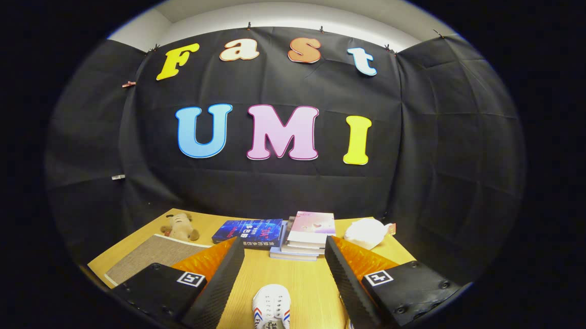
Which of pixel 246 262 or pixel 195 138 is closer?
pixel 246 262

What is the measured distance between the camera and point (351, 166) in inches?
34.70

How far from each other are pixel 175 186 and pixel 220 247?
3.172 feet

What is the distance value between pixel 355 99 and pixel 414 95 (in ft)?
1.50

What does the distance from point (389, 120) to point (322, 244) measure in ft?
2.89

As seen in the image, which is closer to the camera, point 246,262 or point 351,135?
point 246,262

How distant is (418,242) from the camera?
689 mm

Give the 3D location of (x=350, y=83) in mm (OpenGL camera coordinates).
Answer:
(336, 539, -818)

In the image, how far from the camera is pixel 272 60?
746mm

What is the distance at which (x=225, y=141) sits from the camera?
79.7 centimetres

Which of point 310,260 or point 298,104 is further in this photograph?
point 298,104

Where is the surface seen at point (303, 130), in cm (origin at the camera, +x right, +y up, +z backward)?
(5.4, 19.5, -82.4)

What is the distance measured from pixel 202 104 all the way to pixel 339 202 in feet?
3.25

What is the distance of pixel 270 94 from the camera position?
0.78 meters

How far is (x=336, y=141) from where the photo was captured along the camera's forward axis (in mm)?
856

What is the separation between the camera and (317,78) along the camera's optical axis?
79.5 centimetres

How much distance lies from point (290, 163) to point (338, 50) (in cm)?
87.2

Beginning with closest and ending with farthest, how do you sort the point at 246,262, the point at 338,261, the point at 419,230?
the point at 338,261 → the point at 246,262 → the point at 419,230

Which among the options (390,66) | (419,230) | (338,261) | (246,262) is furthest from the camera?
(390,66)

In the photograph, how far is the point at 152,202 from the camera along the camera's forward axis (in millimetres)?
828

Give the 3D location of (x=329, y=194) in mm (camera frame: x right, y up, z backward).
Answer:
(199, -189, -886)

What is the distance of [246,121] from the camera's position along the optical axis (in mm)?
790

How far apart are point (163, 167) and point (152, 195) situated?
0.906ft
